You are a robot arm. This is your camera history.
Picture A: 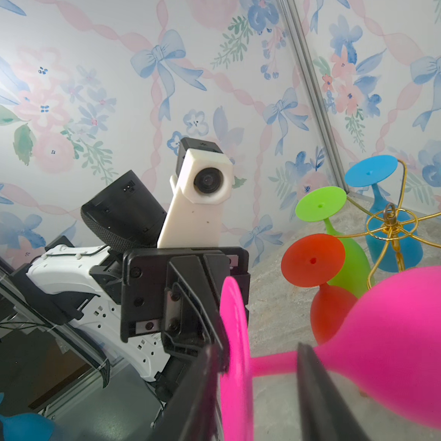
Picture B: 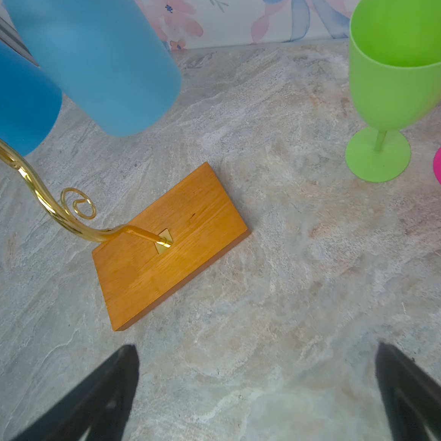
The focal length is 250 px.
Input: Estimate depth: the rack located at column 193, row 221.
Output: 13.5 inches.
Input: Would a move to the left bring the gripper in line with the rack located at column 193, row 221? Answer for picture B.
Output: Yes.
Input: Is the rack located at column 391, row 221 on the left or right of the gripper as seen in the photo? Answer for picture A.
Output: Right.
